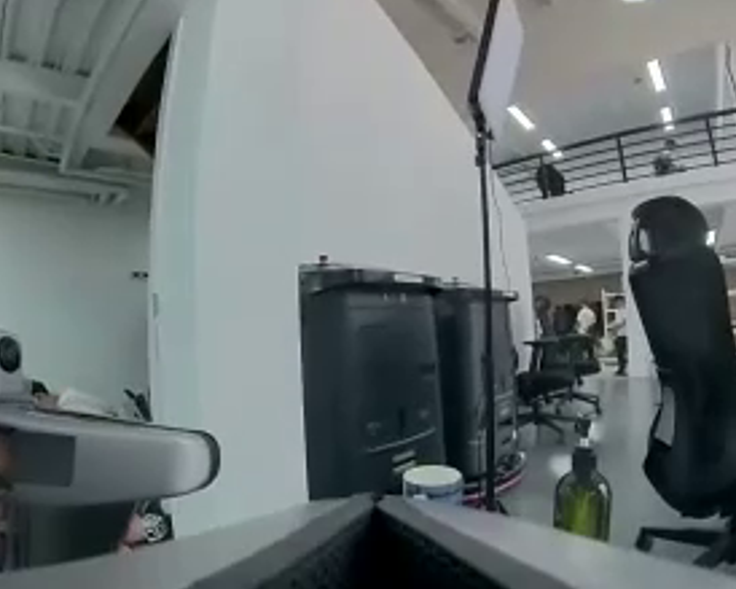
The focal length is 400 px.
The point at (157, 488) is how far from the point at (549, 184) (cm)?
697.3 cm.
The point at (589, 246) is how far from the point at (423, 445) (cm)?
590.3 cm.
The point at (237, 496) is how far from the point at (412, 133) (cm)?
264.7 cm.
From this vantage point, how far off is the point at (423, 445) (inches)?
52.0 in.
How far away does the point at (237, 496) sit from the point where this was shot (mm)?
716 mm.
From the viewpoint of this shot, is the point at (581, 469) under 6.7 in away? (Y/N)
N.
